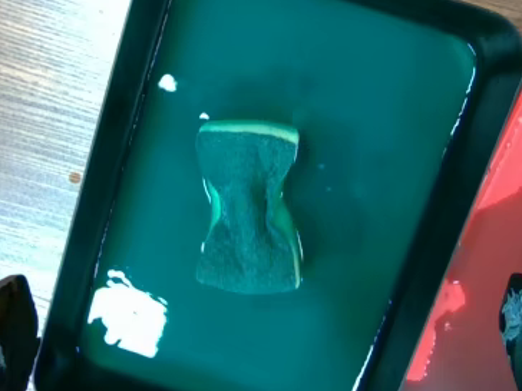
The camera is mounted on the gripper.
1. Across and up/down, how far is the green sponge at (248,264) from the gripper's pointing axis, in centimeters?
Left: 1.1 cm; down: 9.4 cm.
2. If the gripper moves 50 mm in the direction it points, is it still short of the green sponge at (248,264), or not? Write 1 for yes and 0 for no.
1
